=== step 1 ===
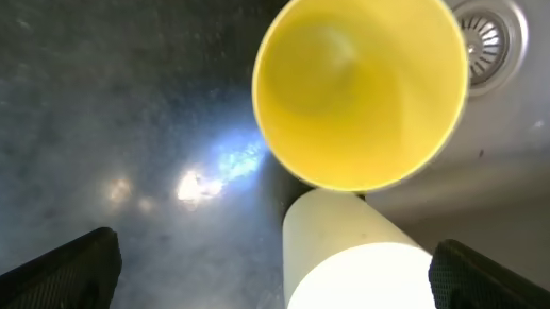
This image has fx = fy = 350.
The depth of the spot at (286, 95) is 19.4 cm.
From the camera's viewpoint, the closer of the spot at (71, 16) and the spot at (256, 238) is the spot at (71, 16).
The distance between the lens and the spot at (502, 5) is 21.7 cm.
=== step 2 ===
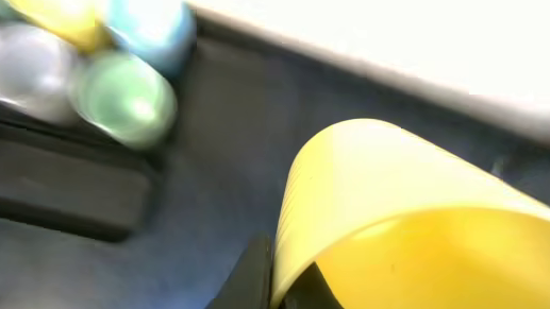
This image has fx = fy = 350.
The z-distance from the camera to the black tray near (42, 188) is 34.5 cm.
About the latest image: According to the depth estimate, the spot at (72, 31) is 31.7 cm from the camera.
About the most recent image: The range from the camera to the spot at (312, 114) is 46.5 cm.
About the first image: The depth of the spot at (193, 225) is 21.7 cm.
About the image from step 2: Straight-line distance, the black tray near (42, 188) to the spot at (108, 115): 11.8 cm.
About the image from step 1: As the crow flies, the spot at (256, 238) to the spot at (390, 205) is 9.4 cm.
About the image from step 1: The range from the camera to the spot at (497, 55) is 22.5 cm.
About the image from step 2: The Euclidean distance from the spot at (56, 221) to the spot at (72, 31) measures 19.2 cm.
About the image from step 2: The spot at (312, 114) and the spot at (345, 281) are 35.0 cm apart.
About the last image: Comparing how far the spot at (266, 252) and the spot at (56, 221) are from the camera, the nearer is the spot at (266, 252).
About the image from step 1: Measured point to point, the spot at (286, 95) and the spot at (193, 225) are 10.1 cm apart.
